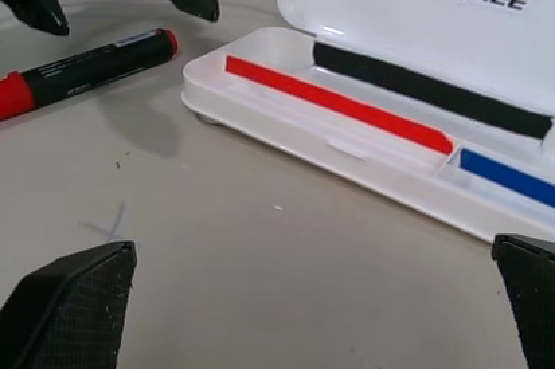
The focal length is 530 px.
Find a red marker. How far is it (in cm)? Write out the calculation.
Pixel: (27, 91)
Opposite edges: (60, 60), (72, 96)
Size in pixels = sqrt((72 - 60)^2 + (96 - 60)^2) = 38 px
True size: about 1.9 cm
Depth = focal length * true size / size in pixels = 530 * 1.9 / 38 = 26.5 cm
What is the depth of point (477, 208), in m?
0.209
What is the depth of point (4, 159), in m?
0.239
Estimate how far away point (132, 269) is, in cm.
10.3
